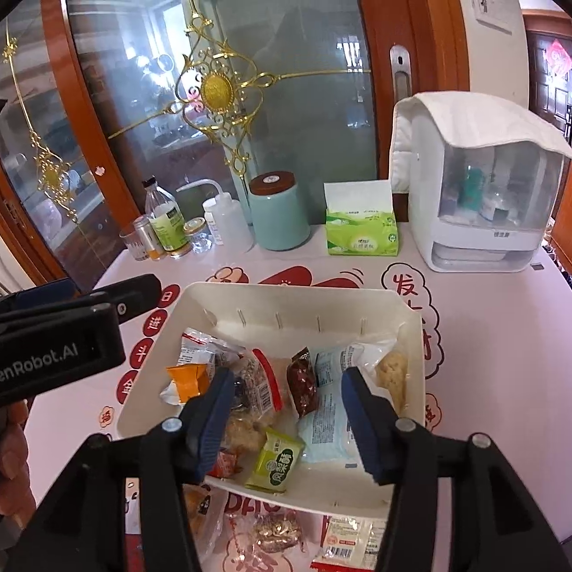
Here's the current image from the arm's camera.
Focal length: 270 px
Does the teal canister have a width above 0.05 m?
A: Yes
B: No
A: Yes
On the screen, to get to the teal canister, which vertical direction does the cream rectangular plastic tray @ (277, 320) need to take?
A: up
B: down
A: up
